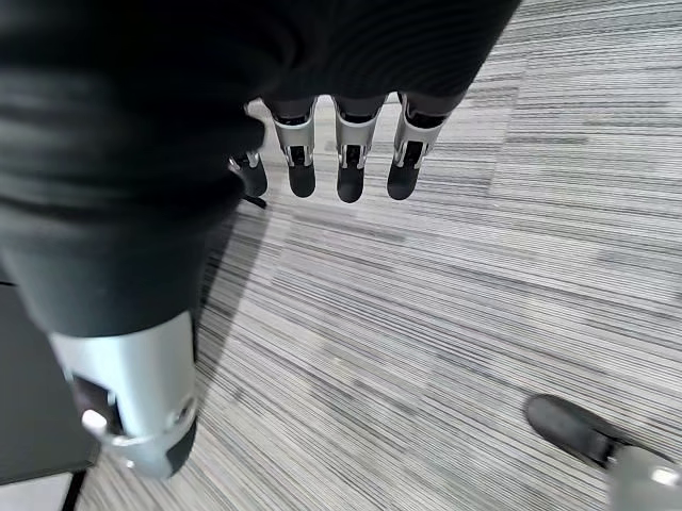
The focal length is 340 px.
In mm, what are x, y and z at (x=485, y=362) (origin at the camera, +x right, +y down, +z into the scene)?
(255, 144, 536)

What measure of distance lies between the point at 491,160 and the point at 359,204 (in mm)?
257

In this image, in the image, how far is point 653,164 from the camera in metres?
0.475

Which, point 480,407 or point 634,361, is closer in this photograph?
point 634,361

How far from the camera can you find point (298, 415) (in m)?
0.698

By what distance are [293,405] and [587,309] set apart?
1.793ft

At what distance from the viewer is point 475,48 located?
0.236ft

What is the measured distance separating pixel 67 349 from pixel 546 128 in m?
0.690

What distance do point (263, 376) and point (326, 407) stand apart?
0.582 ft

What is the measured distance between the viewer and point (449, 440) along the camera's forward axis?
544 mm

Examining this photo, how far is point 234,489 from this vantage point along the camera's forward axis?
75.1 centimetres

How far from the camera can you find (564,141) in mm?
539

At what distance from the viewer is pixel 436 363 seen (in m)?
0.573

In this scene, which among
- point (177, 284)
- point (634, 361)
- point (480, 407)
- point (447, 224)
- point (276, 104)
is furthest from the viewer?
point (447, 224)

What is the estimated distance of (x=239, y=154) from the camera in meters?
0.063

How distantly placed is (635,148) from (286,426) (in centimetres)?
77.1

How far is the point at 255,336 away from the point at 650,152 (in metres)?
0.786

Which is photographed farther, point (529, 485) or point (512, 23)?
point (512, 23)

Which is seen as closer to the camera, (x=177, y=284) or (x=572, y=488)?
(x=177, y=284)

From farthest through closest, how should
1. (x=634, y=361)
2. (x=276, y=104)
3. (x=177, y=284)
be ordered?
(x=634, y=361)
(x=276, y=104)
(x=177, y=284)

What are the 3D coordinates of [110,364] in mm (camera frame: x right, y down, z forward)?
(-40, 17, 63)

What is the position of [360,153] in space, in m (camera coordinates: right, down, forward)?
(0.018, -0.058, 0.165)

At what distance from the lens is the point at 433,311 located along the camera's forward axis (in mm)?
590
